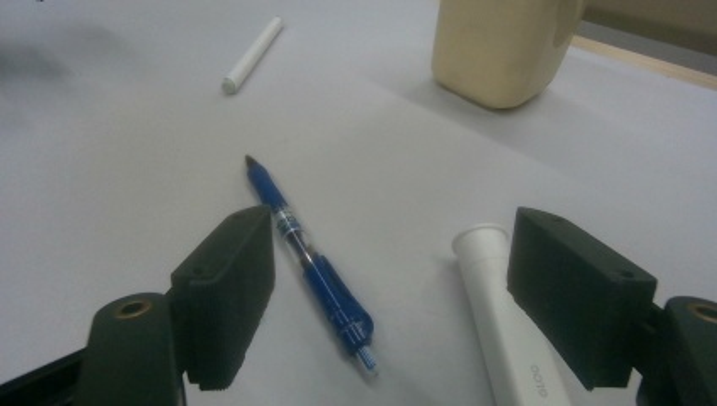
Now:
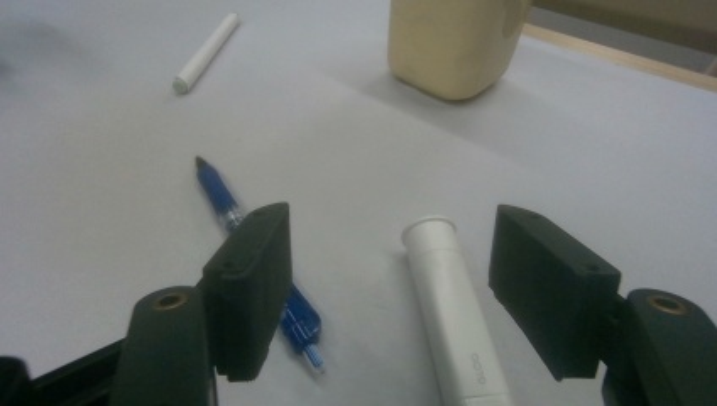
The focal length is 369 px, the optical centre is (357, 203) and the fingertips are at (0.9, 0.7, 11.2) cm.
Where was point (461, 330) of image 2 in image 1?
[519, 340]
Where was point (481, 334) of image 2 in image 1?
[539, 345]
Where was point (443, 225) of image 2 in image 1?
[497, 234]
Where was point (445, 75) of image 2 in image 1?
[492, 83]
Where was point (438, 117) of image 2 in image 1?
[483, 125]
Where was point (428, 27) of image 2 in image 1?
[478, 35]
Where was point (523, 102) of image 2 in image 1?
[569, 112]
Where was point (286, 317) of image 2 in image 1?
[339, 318]
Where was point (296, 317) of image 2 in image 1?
[350, 318]
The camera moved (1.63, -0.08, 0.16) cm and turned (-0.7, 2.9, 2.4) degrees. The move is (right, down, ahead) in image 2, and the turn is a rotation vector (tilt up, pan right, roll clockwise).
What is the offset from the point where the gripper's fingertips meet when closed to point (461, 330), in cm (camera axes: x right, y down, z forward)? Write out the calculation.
Same point in image 1: (519, 340)
Lens distortion: small
Without the rotation = (519, 340) rotated by (0.7, -2.9, -2.4) degrees = (502, 326)
Shift in x = 502 - 461 = 41 px
Pixels from centre = 502 - 357 = 145 px
Depth = (focal length * move right - pixels from centre * move ahead) / shift = (369 * 1.63 - 145 * 0.16) / 41 = (601.47 - 23.2) / 41 = 578.27 / 41 = 14.1 cm
Right of the camera = (x - centre x) * depth / focal length = (461 - 357) * 14.1 / 369 = 4.0 cm
Down from the camera = (y - centre y) * depth / focal length = (330 - 203) * 14.1 / 369 = 4.9 cm
Offset = (right, down, depth) - fingertips = (4.0, 4.9, 14.1) - (0.9, 0.7, 11.2) = (3.1, 4.2, 2.9) cm
Would the fingertips close on that exact spot? no
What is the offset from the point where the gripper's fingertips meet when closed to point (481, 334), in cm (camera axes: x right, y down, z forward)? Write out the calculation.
Same point in image 1: (539, 345)
Lens distortion: small
Without the rotation = (539, 345) rotated by (0.7, -2.9, -2.4) degrees = (521, 329)
Shift in x = 521 - 481 = 40 px
Pixels from centre = 521 - 357 = 164 px
Depth = (focal length * move right - pixels from centre * move ahead) / shift = (369 * 1.63 - 164 * 0.16) / 40 = (601.47 - 26.24) / 40 = 575.23 / 40 = 14.4 cm
Right of the camera = (x - centre x) * depth / focal length = (481 - 357) * 14.4 / 369 = 4.8 cm
Down from the camera = (y - centre y) * depth / focal length = (334 - 203) * 14.4 / 369 = 5.1 cm
Offset = (right, down, depth) - fingertips = (4.8, 5.1, 14.4) - (0.9, 0.7, 11.2) = (3.9, 4.4, 3.2) cm
Would the fingertips close on that exact spot? no
